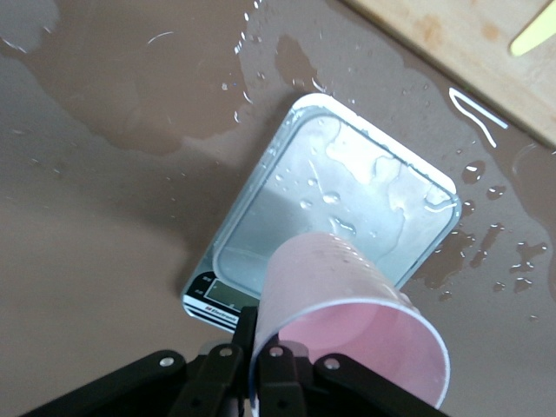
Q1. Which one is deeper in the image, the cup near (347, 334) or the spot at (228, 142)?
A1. spot at (228, 142)

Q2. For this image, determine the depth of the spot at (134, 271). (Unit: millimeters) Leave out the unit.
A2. 283

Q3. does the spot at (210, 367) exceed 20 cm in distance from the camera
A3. No.

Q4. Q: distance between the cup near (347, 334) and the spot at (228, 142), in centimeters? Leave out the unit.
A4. 15.4

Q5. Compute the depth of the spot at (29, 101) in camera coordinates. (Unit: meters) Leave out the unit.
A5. 0.226

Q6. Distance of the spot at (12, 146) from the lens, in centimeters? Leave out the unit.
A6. 23.6

